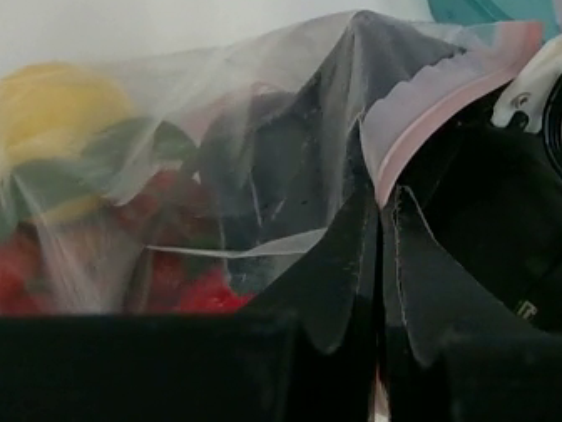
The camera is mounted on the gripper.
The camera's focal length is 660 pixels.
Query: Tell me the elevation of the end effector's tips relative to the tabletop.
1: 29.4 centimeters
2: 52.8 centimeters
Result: 1: 29.4 centimeters
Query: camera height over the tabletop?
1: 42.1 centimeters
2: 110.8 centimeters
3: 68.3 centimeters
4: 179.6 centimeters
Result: 1: 42.1 centimeters
